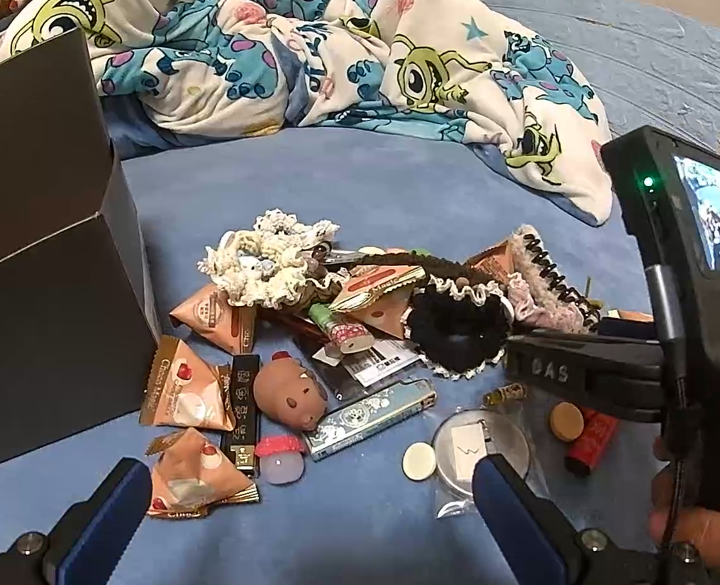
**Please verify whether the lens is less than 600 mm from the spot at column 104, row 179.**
Yes

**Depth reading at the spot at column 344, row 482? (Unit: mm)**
179 mm

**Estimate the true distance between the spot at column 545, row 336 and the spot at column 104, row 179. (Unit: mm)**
322 mm

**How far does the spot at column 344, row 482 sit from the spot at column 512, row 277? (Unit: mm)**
165 mm

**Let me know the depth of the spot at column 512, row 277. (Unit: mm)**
243 mm

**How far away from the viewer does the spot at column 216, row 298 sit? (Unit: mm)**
233 mm

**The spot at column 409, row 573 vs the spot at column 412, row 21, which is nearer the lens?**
The spot at column 409, row 573

